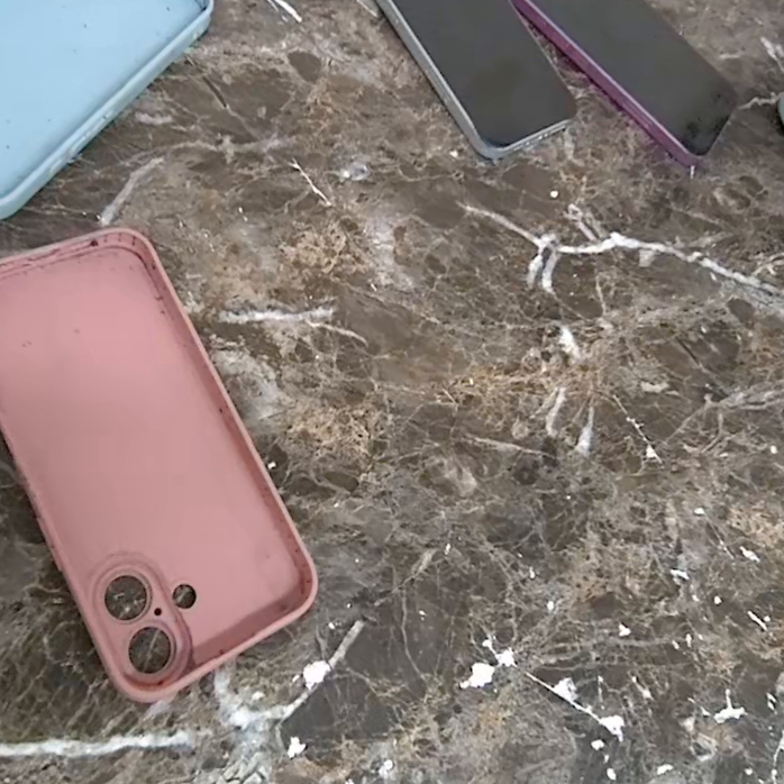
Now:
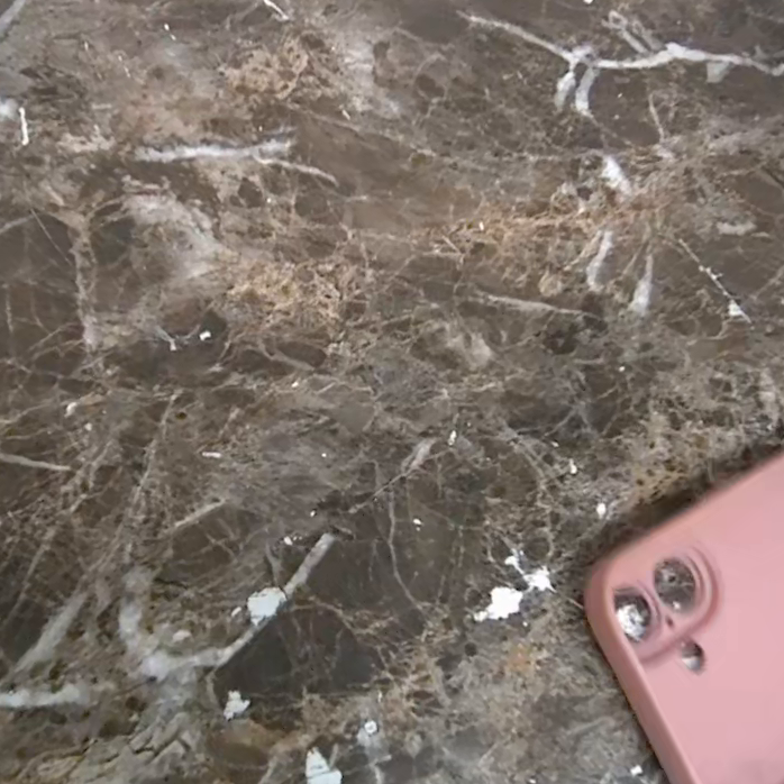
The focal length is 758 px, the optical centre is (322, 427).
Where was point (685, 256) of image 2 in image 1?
[617, 409]
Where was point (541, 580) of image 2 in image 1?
[507, 658]
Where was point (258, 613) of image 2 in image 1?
[311, 680]
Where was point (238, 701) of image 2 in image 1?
[297, 744]
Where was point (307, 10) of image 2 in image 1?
[345, 198]
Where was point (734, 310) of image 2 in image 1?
[650, 453]
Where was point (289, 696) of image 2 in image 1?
[332, 742]
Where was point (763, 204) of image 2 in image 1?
[675, 368]
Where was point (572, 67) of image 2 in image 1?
[540, 251]
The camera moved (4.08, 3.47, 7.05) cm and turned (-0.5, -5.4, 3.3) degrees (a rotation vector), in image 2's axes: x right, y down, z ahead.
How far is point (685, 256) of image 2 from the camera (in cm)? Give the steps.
Match in image 1: (617, 409)
Lens distortion: small, but non-square pixels can throw off triangulation
Depth by eye ≈ 25.4 cm
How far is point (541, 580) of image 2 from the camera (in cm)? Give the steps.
Match in image 1: (507, 658)
Lens distortion: small, but non-square pixels can throw off triangulation
Depth by eye ≈ 20.4 cm
